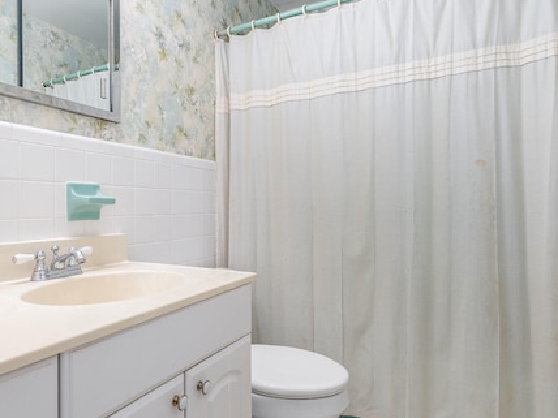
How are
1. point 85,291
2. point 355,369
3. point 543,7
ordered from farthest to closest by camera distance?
1. point 355,369
2. point 543,7
3. point 85,291

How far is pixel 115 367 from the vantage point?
25.3 inches

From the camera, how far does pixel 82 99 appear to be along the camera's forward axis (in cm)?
118

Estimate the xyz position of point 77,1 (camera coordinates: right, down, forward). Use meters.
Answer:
(-0.67, -0.68, 1.17)

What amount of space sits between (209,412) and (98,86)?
1076 millimetres

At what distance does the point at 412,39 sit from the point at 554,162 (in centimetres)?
68

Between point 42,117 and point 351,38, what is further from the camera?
point 351,38

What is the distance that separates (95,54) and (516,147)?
1.53 meters

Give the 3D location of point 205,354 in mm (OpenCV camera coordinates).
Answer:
(-182, 355, 903)

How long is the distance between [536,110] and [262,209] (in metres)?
1.10

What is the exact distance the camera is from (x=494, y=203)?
147cm

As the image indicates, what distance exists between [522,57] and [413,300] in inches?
37.9

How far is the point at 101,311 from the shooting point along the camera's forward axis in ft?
2.22

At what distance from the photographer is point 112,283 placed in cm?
109

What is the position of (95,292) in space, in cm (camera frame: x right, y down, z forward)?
(-54, 24, 105)

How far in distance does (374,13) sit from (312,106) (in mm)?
439

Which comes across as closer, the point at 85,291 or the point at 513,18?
the point at 85,291

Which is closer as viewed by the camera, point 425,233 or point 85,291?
point 85,291

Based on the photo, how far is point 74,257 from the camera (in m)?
1.04

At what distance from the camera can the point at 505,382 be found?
58.0 inches

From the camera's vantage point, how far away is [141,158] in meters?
1.39

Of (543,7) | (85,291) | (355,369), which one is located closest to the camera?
(85,291)

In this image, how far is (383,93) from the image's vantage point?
1.61 metres
